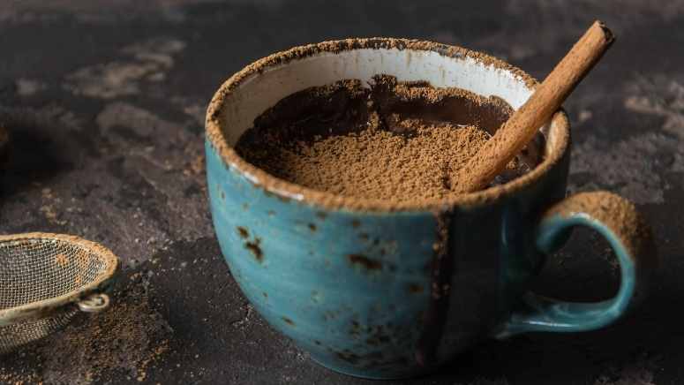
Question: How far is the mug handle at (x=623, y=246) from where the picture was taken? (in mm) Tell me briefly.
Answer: I'd estimate 363 mm.

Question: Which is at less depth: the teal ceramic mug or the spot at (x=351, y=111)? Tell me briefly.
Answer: the teal ceramic mug

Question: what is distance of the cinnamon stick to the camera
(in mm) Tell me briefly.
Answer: I'd estimate 391 mm.

